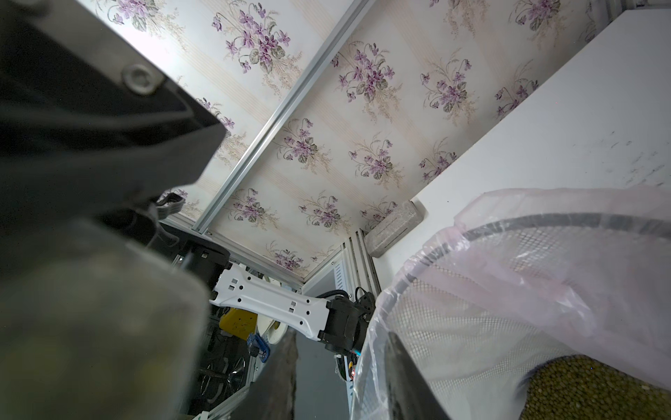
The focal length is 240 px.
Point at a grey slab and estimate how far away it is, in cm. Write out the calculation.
Position in the image: (393, 227)
Opposite edges: (385, 217), (402, 237)
Size in the image = sqrt((402 - 385)^2 + (237 - 217)^2) = 26 px
Physical size ≈ 6.8 cm
Depth = focal length * physical size / size in the image = 240 * 6.8 / 26 = 62.8 cm
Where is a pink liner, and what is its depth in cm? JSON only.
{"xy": [545, 273], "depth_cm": 17.1}
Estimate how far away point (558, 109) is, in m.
0.46
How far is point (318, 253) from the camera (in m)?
0.80
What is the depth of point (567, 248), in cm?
14.9
